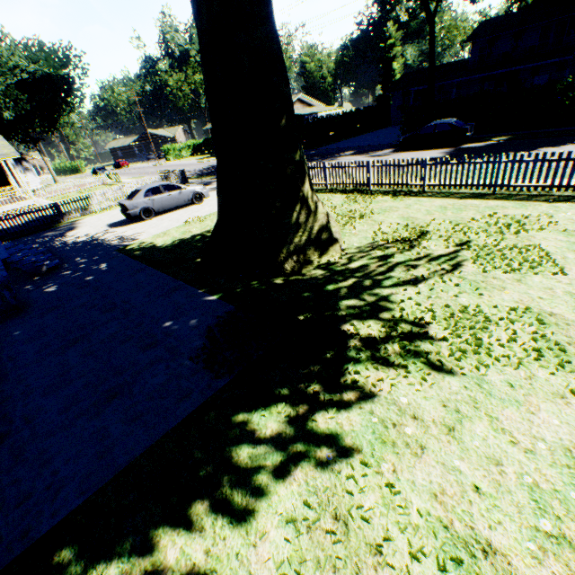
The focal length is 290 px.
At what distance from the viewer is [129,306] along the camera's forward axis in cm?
749

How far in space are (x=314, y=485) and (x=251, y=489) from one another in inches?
28.2

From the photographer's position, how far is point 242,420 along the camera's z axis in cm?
404

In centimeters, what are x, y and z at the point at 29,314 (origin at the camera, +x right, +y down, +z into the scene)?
(-726, 74, 808)

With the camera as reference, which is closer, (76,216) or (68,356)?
(68,356)

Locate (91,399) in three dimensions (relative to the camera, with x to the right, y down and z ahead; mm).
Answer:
(-3318, 1891, 4859)

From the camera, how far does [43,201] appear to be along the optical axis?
2800cm

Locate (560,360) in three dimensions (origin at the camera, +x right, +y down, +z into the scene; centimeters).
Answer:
(384, 103, 405)

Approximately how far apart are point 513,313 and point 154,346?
22.1ft

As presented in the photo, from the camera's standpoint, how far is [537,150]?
1519 cm

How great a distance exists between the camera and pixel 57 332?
6.94 metres

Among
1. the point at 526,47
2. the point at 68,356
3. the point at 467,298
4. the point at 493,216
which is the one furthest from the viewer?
the point at 526,47

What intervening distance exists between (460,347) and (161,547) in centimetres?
457

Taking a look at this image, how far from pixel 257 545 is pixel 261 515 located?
25 centimetres

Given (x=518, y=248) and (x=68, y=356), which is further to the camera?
(x=518, y=248)

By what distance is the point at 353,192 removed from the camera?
13.8 metres

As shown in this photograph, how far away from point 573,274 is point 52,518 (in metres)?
9.17

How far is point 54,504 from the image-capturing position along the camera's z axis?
3.46 meters

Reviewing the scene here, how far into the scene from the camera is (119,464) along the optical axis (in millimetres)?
3775

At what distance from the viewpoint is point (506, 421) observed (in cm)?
345

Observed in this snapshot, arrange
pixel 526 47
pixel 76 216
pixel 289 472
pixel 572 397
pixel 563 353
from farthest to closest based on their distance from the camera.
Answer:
pixel 526 47
pixel 76 216
pixel 563 353
pixel 572 397
pixel 289 472

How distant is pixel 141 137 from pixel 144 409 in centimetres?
8970

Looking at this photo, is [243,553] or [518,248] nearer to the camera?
[243,553]
